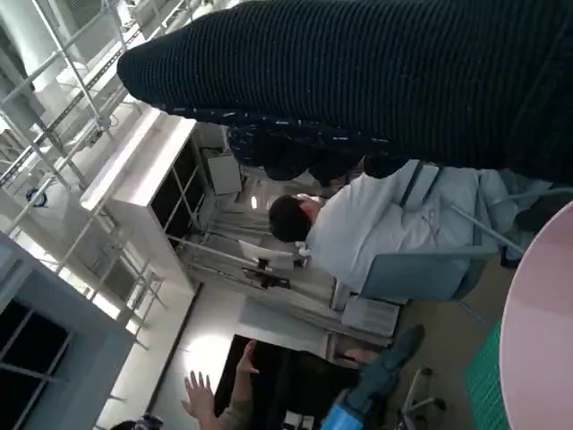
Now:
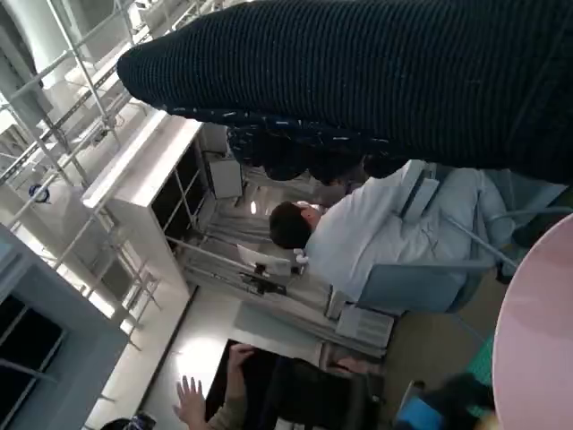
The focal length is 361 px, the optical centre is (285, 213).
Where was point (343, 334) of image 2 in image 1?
[349, 325]
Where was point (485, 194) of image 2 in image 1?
[486, 179]
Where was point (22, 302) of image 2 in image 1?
[26, 307]
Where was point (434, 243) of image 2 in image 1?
[436, 230]
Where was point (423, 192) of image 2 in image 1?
[422, 179]
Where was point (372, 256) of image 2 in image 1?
[373, 247]
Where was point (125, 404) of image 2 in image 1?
[135, 403]
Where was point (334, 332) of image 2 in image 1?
[340, 323]
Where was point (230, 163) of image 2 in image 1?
[228, 158]
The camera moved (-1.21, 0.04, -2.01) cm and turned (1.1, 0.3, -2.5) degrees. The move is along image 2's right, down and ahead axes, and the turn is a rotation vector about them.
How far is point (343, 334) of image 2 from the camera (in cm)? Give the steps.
Same point in image 1: (349, 325)
Lens distortion: small
Corrected for the turn = (349, 325) rotated by (-1.1, -0.3, 2.5) degrees = (342, 335)
Disparity in x = 342 - 343 = -1 px, too small to triangulate
Estimated depth ≈ 410.9 cm
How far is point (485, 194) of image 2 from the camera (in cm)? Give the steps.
Same point in image 1: (486, 179)
Lens distortion: small
Corrected for the turn = (486, 179) rotated by (-1.1, -0.3, 2.5) degrees = (484, 195)
Disparity in x = 484 - 485 = -1 px, too small to triangulate
Estimated depth ≈ 149.7 cm
